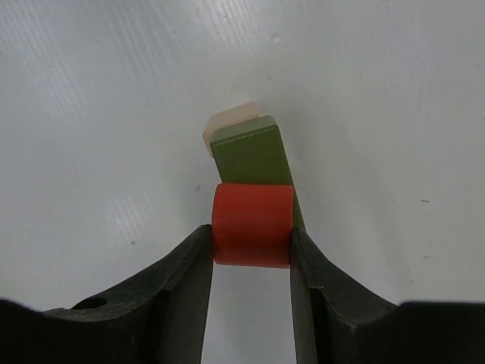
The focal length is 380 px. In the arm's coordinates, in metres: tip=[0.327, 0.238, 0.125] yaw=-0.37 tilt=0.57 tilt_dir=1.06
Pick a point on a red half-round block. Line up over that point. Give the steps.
Red half-round block: pixel (252, 214)
Going straight down, the gripper lands at: (250, 227)
Error right in the picture ≈ 0.000 m
Error up in the picture ≈ 0.004 m
Picture right, in the arm's axes = (cos(yaw), sin(yaw)) = (cos(-0.37), sin(-0.37)) = (0.932, -0.362)
Picture up, in the arm's axes = (-sin(yaw), cos(yaw)) = (0.362, 0.932)
Move = error right * picture right + error up * picture up = 0.000 * (0.932, -0.362) + 0.004 * (0.362, 0.932) = (0.001, 0.004) m
Target = tip + move = (0.327, 0.238) + (0.001, 0.004) = (0.328, 0.242) m
Length of the move = sqrt(0.001^2 + 0.004^2) = 0.004 m
Lined up before moving (within 0.02 m)? 0.004 < 0.02, so yes
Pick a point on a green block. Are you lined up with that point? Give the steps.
Green block: pixel (248, 149)
Going straight down, the gripper lands at: (250, 227)
Error right in the picture ≈ 0.000 m
Error up in the picture ≈ 0.030 m
Picture right, in the arm's axes = (cos(yaw), sin(yaw)) = (cos(-0.37), sin(-0.37)) = (0.932, -0.362)
Picture up, in the arm's axes = (-sin(yaw), cos(yaw)) = (0.362, 0.932)
Move = error right * picture right + error up * picture up = 0.000 * (0.932, -0.362) + 0.030 * (0.362, 0.932) = (0.011, 0.028) m
Target = tip + move = (0.327, 0.238) + (0.011, 0.028) = (0.338, 0.266) m
Length of the move = sqrt(0.011^2 + 0.028^2) = 0.030 m
Lined up (within 0.02 m)? 0.030 >= 0.02, so no
